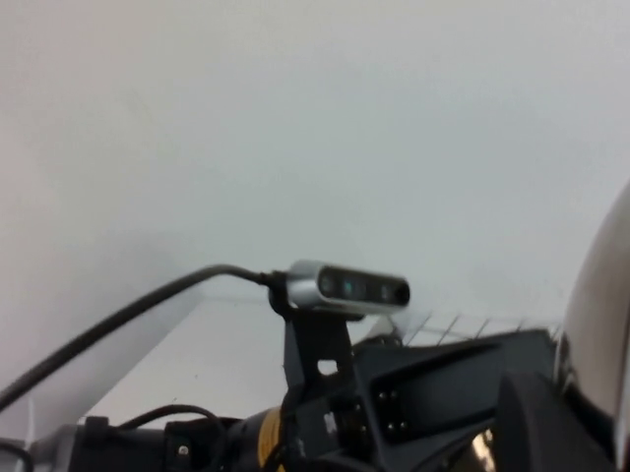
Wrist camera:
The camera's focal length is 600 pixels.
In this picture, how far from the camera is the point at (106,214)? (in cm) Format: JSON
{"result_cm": 118.2}
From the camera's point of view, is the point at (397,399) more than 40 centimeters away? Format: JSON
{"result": false}
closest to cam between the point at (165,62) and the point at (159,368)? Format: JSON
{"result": "point at (165,62)"}
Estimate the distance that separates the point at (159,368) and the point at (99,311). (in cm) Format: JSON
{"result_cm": 24.6}
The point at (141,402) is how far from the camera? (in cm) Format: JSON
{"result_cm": 108.7}
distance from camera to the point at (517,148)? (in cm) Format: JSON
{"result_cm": 55.7}
